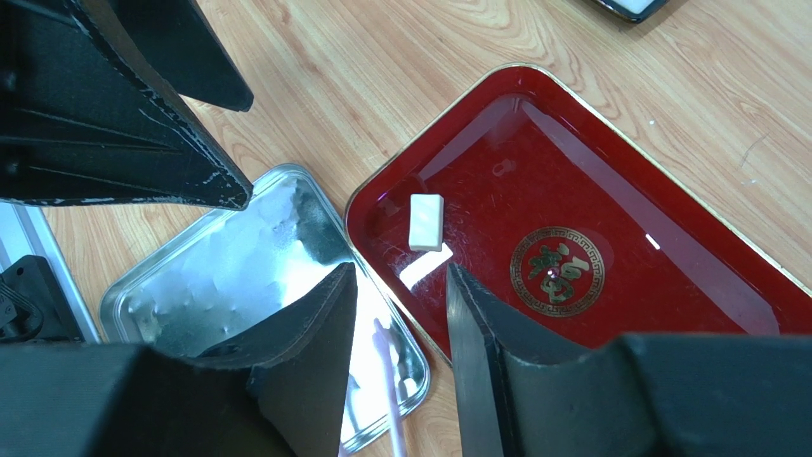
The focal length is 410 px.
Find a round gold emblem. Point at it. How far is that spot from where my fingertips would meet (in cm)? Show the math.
Where the fingertips would meet: pixel (398, 274), depth: about 14.9 cm
Round gold emblem: pixel (556, 262), depth: about 25.0 cm
Forward = object depth - fingertip depth = 25.0 - 14.9 = 10.1 cm
Right of the fingertips: about 9.6 cm
Down from the fingertips: about 0.5 cm
Distance = sqrt(forward^2 + right^2 + down^2) = sqrt(10.1^2 + 9.6^2 + 0.5^2) = 13.9 cm
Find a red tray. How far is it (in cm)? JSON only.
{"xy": [579, 230], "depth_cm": 25.2}
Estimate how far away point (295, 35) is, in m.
0.324
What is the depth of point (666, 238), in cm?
24.1
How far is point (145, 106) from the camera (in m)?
0.131
